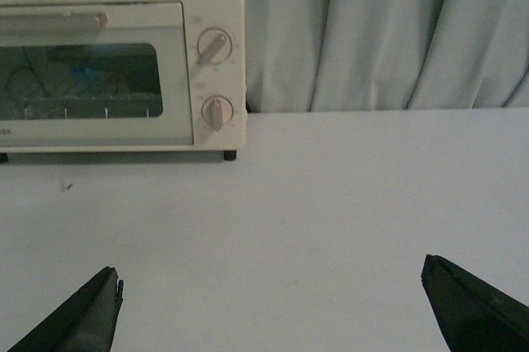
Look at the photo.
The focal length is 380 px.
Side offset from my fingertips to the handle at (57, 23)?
7.8 inches left

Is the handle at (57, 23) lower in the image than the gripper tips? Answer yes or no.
No

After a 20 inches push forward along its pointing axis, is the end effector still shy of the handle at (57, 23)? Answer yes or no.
No

